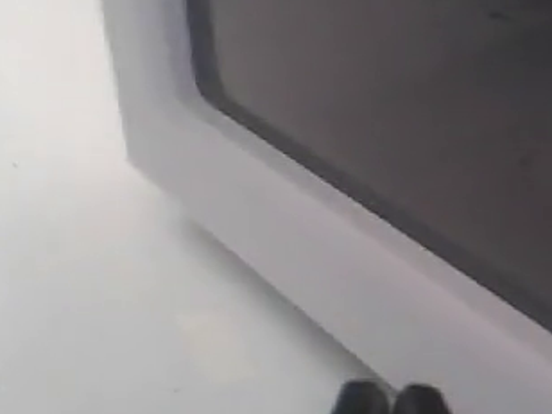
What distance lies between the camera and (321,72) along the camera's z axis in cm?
29.2

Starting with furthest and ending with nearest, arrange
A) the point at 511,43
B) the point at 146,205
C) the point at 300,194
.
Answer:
the point at 146,205
the point at 300,194
the point at 511,43

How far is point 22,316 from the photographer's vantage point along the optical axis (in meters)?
0.373

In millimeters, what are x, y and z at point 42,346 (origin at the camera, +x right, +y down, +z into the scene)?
(-89, 54, 357)

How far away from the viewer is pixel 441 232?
270mm

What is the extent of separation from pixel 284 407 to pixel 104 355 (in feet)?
0.246

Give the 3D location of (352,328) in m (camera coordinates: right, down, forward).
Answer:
(0.027, 0.044, 0.314)

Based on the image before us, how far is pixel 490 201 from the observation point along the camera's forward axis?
0.246m

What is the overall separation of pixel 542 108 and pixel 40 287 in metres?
0.246

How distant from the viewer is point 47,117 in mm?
511

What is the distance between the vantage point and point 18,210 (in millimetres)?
435

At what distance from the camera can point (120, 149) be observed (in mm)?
480

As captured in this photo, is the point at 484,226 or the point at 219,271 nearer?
the point at 484,226

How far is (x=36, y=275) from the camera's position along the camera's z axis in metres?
0.395

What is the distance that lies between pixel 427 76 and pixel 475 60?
0.022 meters

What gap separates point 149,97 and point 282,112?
0.086 meters
